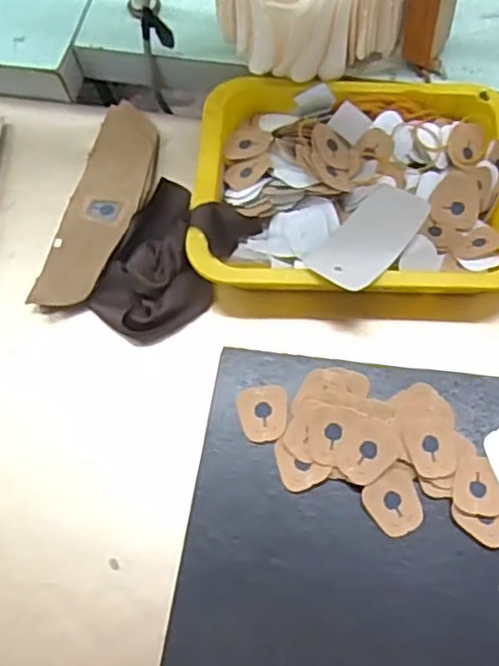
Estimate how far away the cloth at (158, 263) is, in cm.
50.4
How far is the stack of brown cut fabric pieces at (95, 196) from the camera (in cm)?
53.2
